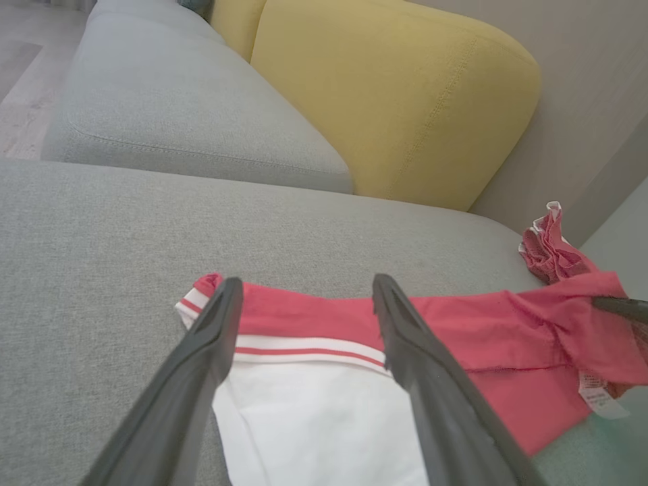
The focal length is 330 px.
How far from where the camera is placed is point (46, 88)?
1284 millimetres

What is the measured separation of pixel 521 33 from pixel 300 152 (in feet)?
2.040

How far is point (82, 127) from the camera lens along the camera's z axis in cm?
46.8

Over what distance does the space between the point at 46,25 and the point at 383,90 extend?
2.547m

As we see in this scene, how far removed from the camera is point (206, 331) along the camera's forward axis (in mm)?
80

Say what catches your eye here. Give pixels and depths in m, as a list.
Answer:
- white care label (596, 398): 0.300 m
- yellow back cushion (401, 94): 0.692 m

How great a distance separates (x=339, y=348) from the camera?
0.221 meters

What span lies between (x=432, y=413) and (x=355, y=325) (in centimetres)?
18.0

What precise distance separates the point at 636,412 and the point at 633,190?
70.0 centimetres

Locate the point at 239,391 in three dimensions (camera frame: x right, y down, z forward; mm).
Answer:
(-49, 86, 185)

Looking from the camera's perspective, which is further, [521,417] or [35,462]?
[521,417]

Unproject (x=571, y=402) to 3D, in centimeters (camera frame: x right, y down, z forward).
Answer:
(22.4, 14.5, 29.5)

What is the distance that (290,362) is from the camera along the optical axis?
204 mm

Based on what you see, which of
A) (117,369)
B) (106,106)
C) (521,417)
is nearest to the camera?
(117,369)

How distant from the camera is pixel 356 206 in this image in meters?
0.473

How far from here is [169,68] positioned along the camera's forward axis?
72.2 cm

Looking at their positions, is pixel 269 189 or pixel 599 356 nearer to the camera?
pixel 599 356

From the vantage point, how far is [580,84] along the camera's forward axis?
27.52 inches
